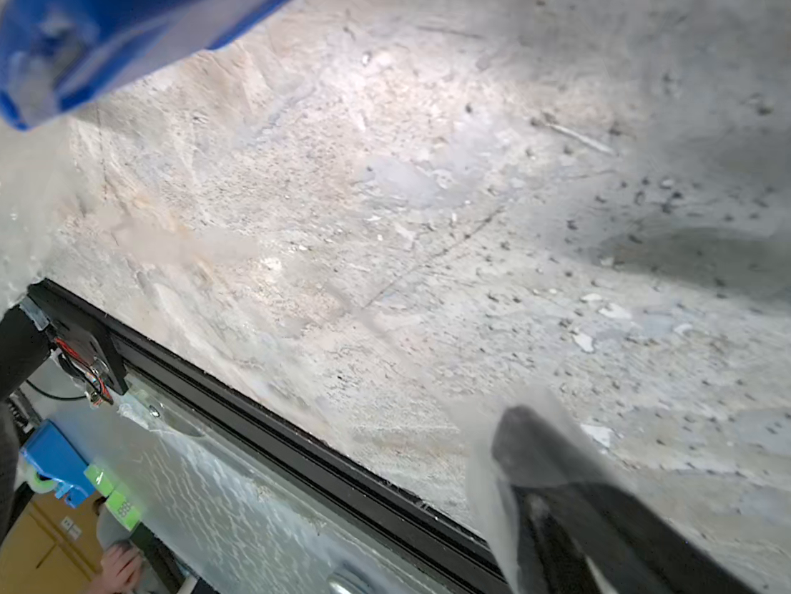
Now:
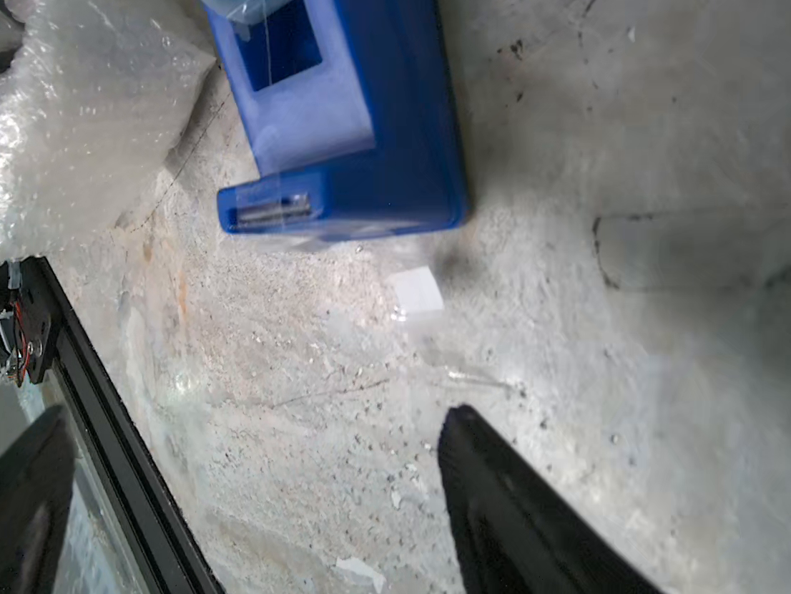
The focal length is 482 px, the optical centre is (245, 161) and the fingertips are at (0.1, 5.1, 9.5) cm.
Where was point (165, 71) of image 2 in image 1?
out of view
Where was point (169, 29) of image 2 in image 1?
out of view
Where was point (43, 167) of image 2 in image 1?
out of view
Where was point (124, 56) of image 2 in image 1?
out of view
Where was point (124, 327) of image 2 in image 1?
[161, 306]
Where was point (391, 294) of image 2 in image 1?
[448, 90]
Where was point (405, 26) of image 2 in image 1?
out of view
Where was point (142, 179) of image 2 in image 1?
[59, 152]
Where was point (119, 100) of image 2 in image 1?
out of view
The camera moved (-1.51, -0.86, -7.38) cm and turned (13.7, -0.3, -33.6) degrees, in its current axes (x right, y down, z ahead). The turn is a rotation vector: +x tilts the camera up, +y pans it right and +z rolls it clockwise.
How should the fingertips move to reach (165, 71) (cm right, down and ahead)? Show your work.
Match in image 1: out of view, so can't triangulate
Depth ≈ 22.5 cm
Right of the camera ≈ -3.7 cm
Down from the camera ≈ -4.0 cm
Offset = (right, down, depth) − fingertips = (-3.7, -4.0, 22.5) − (0.1, 5.1, 9.5) = (-3.8, -9.1, 13.0) cm
Between the fingers? no
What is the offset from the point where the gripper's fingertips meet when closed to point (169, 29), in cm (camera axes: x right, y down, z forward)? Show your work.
Match in image 1: out of view, so can't triangulate
Depth ≈ 22.2 cm
Right of the camera ≈ -3.5 cm
Down from the camera ≈ -5.7 cm
Offset = (right, down, depth) − fingertips = (-3.5, -5.7, 22.2) − (0.1, 5.1, 9.5) = (-3.6, -10.8, 12.7) cm
Between the fingers? no
